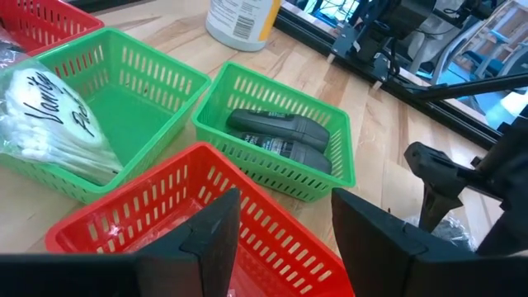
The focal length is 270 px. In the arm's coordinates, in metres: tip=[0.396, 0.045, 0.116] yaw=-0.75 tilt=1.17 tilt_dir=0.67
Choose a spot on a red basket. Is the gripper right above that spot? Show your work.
Red basket: at (165, 206)
Where the gripper would land: (219, 294)
Offset right in the image ≈ -0.054 m
Offset up in the image ≈ 0.052 m
Image right, in the arm's axes = (cos(yaw), sin(yaw)) = (cos(-0.75), sin(-0.75)) = (0.732, -0.682)
Image up, in the arm's axes = (-sin(yaw), cos(yaw)) = (0.682, 0.732)
Move = offset right × image right + offset up × image up = -0.054 × (0.732, -0.682) + 0.052 × (0.682, 0.732) = (-0.004, 0.075) m
Target = tip + move = (0.396, 0.045) + (-0.004, 0.075) = (0.392, 0.120) m
Distance to move = √((-0.004)² + 0.075²) = 0.075 m
Lined up (within 0.02 m)? 0.075 ≥ 0.02, so no
